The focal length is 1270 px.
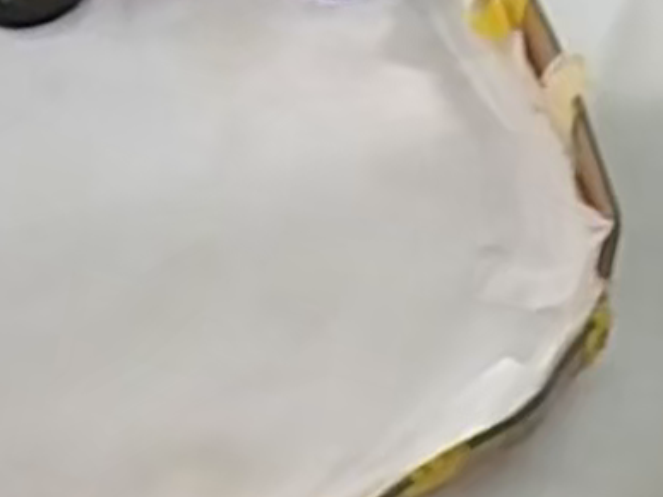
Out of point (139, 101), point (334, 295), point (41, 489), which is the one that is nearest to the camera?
point (41, 489)

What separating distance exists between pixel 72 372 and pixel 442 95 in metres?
0.12

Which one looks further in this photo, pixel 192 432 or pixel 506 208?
pixel 506 208

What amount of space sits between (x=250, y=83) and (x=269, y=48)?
14 millimetres

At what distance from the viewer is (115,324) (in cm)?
28.3

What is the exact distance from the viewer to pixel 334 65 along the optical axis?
340mm

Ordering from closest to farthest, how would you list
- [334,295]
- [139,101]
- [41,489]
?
[41,489] < [334,295] < [139,101]

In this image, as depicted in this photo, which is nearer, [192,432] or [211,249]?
[192,432]

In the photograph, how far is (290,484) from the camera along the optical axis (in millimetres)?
258

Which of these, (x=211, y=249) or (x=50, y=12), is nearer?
(x=211, y=249)

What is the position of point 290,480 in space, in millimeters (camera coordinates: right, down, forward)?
(-8, 47, 258)

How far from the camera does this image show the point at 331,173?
31.6 cm

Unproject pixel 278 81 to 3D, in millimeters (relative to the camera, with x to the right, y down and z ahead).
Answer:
(-14, -44, 337)

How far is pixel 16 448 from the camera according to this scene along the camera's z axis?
0.27 m

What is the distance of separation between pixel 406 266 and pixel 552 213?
37mm

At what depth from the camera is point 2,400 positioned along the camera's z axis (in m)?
0.27

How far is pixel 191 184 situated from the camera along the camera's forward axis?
0.31 meters

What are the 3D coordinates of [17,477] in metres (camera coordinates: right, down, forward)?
(-0.063, 0.046, 0.262)

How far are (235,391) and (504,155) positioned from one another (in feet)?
0.31

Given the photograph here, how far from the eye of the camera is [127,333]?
11.12 inches

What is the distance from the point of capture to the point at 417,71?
33.7 centimetres

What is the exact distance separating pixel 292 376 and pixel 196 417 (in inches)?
0.91

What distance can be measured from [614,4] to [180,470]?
0.612ft
